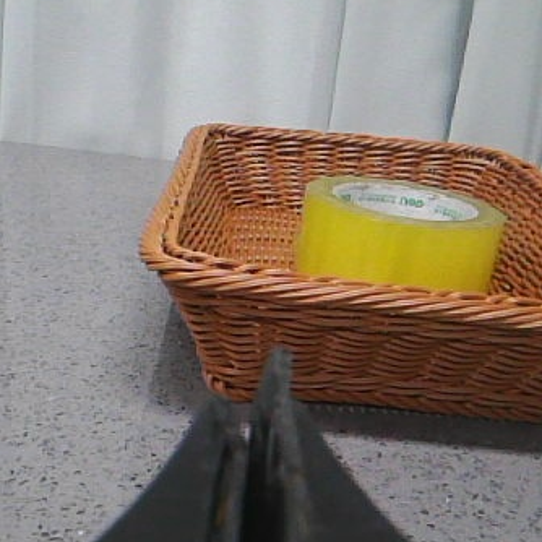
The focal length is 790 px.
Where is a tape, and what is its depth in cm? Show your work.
Location: (382, 231)
Endpoints: (303, 221), (499, 245)
Size in pixels = sqrt((499 - 303)^2 + (245 - 221)^2) = 197 px
Actual size ≈ 10.5 cm
Depth = focal length * actual size / size in pixels = 790 * 10.5 / 197 = 42.1 cm
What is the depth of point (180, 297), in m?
0.308
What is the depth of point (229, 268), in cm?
29.6
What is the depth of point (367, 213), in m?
0.406
